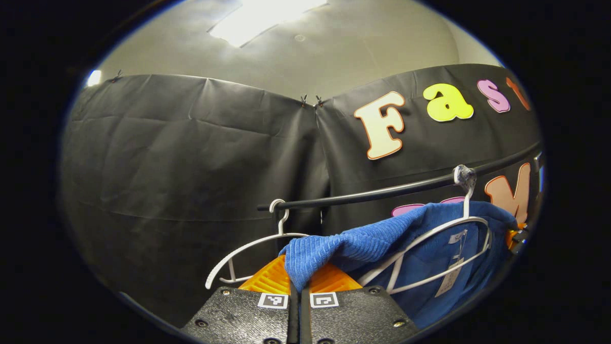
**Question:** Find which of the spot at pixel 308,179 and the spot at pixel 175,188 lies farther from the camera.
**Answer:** the spot at pixel 308,179

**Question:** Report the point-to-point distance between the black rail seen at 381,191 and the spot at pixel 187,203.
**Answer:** 19.2in

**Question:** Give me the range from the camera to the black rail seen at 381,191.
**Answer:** 9.2in

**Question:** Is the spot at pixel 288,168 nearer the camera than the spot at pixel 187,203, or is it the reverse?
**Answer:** the spot at pixel 187,203

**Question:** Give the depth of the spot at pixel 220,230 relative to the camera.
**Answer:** 16.2in

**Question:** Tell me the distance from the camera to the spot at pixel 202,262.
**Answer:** 13.1in

